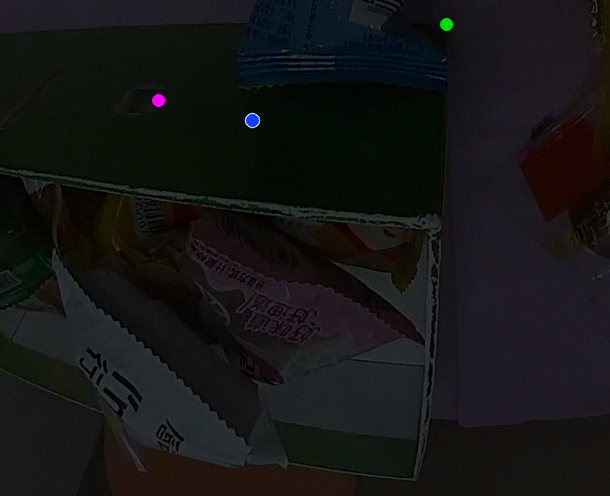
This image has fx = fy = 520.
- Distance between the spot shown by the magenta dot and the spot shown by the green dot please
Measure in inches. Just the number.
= 3.0
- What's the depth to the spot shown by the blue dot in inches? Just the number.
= 4.2
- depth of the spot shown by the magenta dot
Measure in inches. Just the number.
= 4.5
